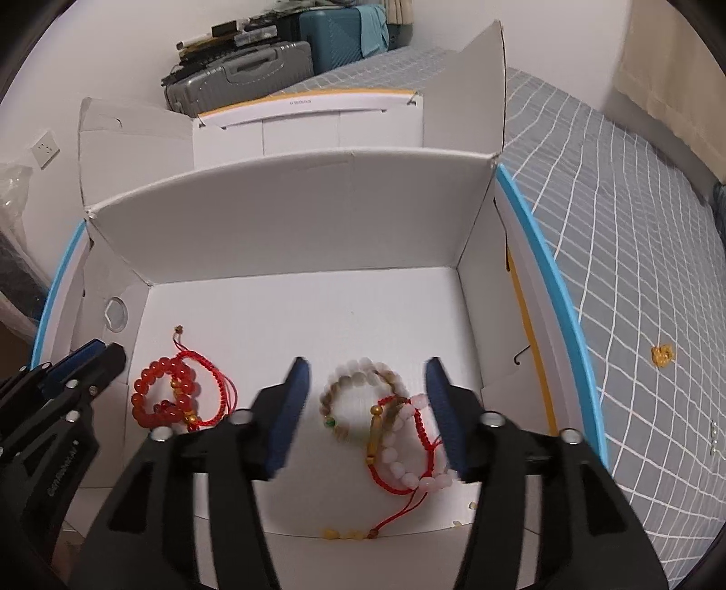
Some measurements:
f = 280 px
Could you estimate how far the point at (247, 519) is from the camera? A rough figure will do. -> About 4 cm from the camera.
Locate the white cardboard box and estimate the distance from the camera (centimeters). Write n/a for anything that's not in the picture. -> (290, 236), 21 cm
What's the distance from my viewpoint to the point at (375, 205)? A rough figure will do. -> Estimated at 19 cm.
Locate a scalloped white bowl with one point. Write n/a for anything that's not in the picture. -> n/a
